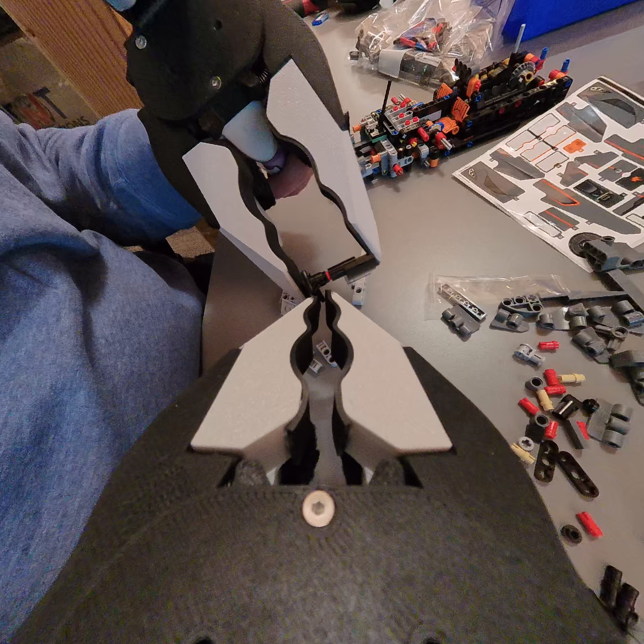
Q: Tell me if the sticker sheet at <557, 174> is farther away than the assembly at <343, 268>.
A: Yes.
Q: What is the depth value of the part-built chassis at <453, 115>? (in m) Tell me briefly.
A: Somewhere near 0.29m.
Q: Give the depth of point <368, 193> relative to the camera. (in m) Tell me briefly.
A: 0.29m from the camera.
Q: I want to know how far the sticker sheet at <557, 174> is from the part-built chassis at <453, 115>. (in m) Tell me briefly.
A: ~0.12m
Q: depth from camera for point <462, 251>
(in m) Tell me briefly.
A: About 0.23m from the camera.
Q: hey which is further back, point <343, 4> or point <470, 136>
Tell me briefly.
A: Farther: point <343, 4>
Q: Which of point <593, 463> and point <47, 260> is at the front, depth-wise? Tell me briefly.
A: The nearer one is point <593, 463>.
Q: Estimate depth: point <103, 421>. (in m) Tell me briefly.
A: 0.16m, roughly.
